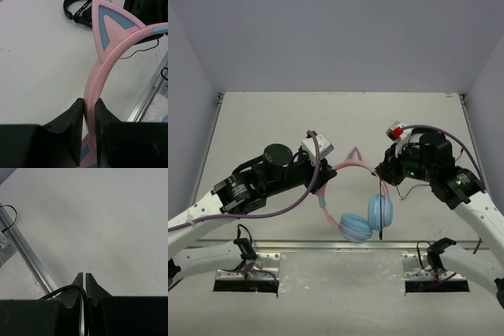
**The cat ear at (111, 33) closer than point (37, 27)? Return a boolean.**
True

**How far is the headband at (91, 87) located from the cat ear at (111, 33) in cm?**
4.9 cm.

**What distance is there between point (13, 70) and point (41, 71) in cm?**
9.7 cm.

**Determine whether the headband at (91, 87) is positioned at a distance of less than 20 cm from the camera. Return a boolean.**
True

